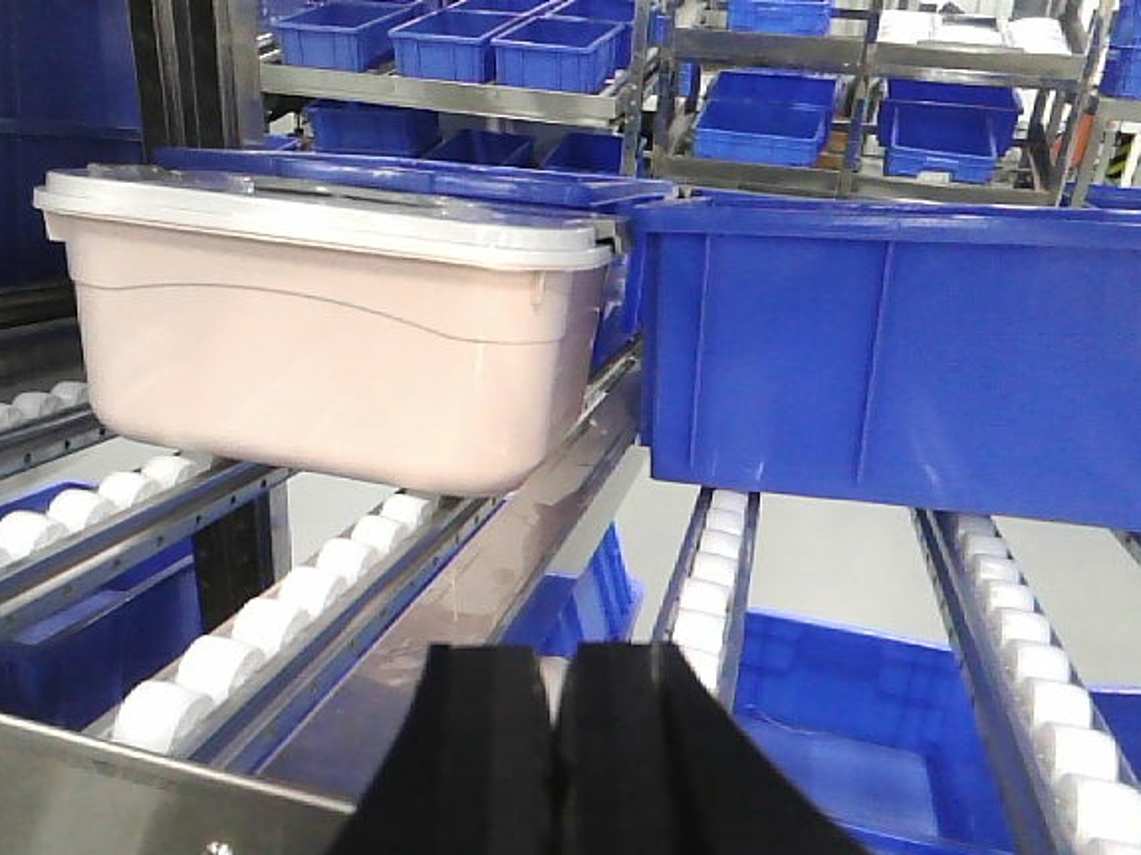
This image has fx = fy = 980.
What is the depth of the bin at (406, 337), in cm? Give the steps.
True size ~ 29.1 cm
Edge pixels: (74, 287), (590, 365)
Size in the image = sqrt((590 - 74)**2 + (365 - 287)**2) = 522 px
Depth = focal length * true size / size in the image = 980 * 29.1 / 522 = 54.6 cm
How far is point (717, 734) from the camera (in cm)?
9.4
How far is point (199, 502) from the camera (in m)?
0.56
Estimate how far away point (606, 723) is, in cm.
9.9
